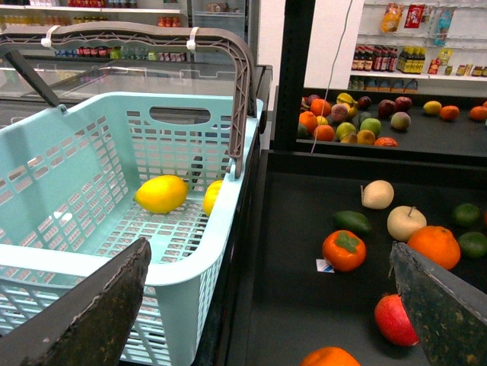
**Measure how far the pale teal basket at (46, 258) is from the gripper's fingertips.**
The gap is 0.158 m.

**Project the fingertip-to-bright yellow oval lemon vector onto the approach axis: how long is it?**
0.346 m more.

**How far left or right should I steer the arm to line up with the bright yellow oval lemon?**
0.141 m to the left, roughly.

